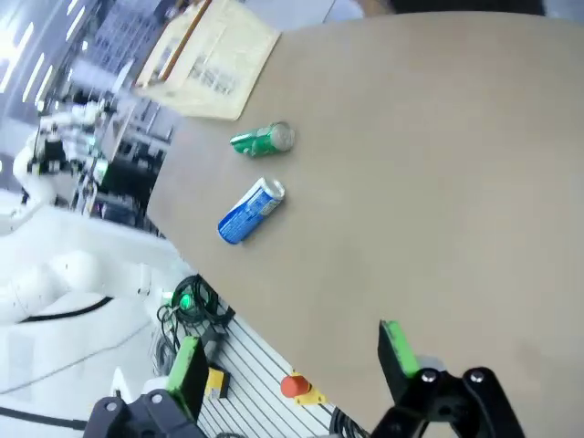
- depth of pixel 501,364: 27.1 cm
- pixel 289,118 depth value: 60.8 cm
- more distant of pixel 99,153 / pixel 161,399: Pixel 99,153
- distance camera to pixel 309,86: 59.1 cm
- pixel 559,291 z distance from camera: 24.8 cm
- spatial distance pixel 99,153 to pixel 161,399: 306.3 cm
